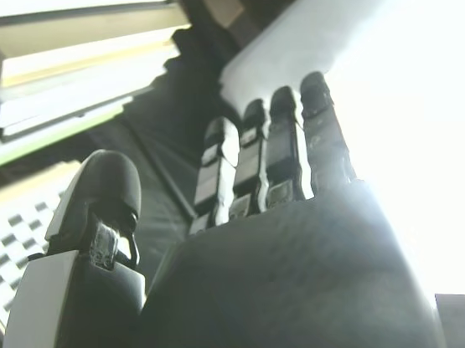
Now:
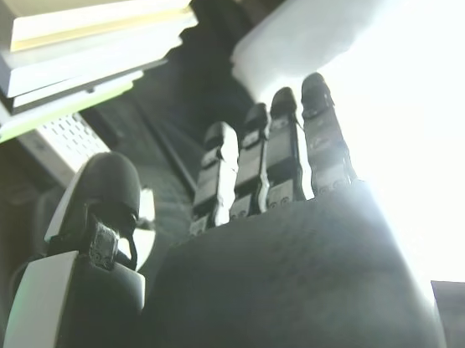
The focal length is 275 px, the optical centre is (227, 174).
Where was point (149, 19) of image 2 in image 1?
[132, 53]
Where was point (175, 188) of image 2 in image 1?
[167, 208]
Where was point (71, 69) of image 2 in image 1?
[59, 99]
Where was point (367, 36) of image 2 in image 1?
[345, 58]
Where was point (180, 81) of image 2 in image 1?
[171, 103]
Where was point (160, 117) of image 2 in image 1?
[152, 138]
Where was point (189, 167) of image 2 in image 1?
[181, 187]
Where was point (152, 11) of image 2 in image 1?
[134, 45]
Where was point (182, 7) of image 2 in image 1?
[164, 40]
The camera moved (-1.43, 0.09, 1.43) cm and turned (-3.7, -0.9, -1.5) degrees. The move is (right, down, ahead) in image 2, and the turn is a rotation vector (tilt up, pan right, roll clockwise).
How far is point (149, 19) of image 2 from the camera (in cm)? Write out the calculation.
In image 1: (132, 53)
Lens distortion: small
Without the rotation = (132, 53) rotated by (3.7, 0.9, 1.5) degrees = (137, 29)
Disparity in x = 137 - 149 = -12 px
Pixels from centre = 137 - 227 = -90 px
Depth = (focal length · move right - pixels from centre · move ahead) / disparity = (275 · (-1.43) - (-90) · 1.43) / (-12) = (-393.25 - (-128.7)) / (-12) = -264.55 / (-12) = 22.0 cm
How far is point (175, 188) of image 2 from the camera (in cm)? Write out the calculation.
In image 1: (167, 208)
Lens distortion: small
Without the rotation = (167, 208) rotated by (3.7, 0.9, 1.5) degrees = (171, 188)
Disparity in x = 171 - 175 = -4 px, too small to triangulate
Depth ≈ 91.2 cm
